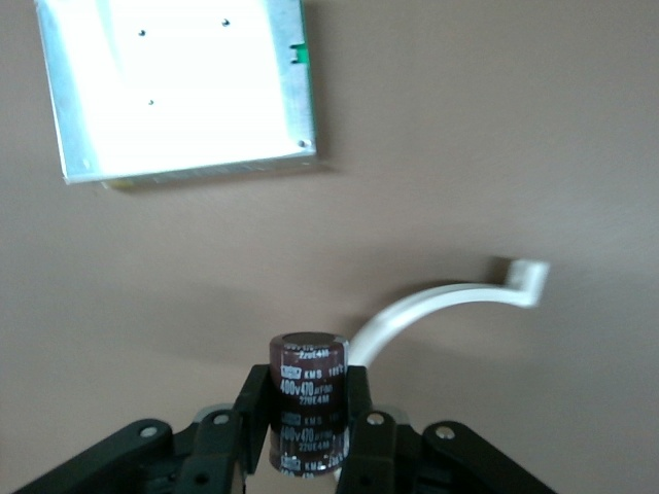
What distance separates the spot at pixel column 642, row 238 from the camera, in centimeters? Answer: Its depth is about 23.3 centimeters.
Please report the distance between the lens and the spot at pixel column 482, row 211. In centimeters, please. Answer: Roughly 23.4 centimeters from the viewpoint.
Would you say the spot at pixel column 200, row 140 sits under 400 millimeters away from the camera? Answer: yes
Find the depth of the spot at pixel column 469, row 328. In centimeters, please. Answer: The camera is 24.1 centimeters from the spot at pixel column 469, row 328.
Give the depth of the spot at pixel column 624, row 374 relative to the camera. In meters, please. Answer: That's 0.241 meters.
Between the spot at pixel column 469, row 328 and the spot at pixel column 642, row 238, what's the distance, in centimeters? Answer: Roughly 11.4 centimeters.
